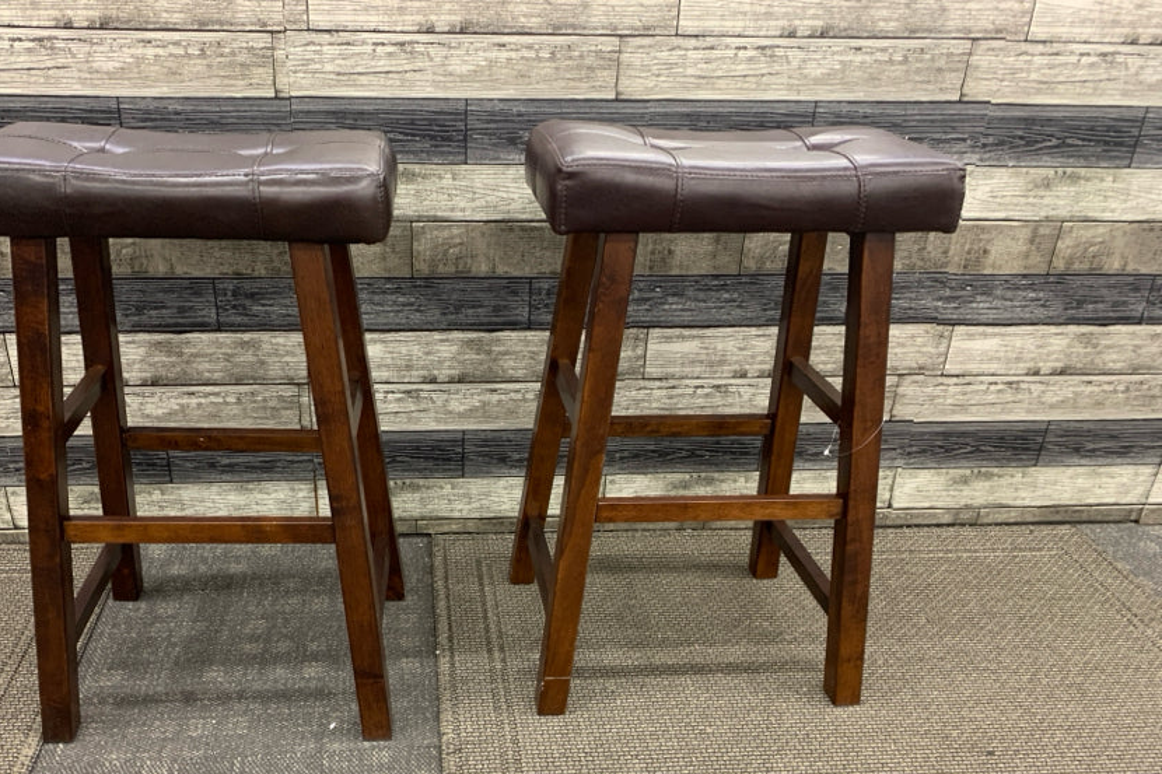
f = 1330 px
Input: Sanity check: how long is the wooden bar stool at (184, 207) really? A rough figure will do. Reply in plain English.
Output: Around 69 centimetres, longest side.
